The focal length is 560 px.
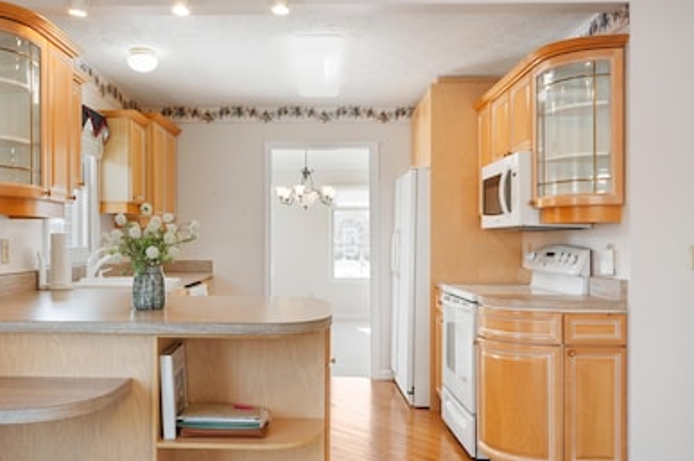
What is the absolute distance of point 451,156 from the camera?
422cm

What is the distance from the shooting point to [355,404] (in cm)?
418

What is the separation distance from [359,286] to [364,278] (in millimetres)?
146

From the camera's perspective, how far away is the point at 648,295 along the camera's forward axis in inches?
106

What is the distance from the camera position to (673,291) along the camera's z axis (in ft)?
8.81

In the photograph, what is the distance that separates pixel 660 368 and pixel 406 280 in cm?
192

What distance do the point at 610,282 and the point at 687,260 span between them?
1.14 ft

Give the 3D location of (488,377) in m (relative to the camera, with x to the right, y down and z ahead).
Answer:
(0.73, 0.76, 2.92)

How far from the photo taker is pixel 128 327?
1.84 meters

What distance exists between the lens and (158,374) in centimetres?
189

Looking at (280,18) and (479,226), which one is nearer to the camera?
(280,18)

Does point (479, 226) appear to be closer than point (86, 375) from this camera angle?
No

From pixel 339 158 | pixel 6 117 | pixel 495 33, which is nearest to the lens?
pixel 6 117

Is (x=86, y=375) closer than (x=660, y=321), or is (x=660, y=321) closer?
(x=86, y=375)

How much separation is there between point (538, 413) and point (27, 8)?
3.06 metres

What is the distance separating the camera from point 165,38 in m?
3.43

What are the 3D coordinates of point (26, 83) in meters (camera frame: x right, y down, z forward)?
(-1.40, -0.64, 2.35)

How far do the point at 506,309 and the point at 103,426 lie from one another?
1897mm

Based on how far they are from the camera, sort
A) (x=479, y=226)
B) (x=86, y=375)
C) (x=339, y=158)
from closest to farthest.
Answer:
1. (x=86, y=375)
2. (x=479, y=226)
3. (x=339, y=158)

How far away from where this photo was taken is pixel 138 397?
189 cm

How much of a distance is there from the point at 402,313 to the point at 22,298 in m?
2.70

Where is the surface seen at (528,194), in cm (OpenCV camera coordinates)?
(99, -20, 312)

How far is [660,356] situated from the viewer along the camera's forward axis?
268cm
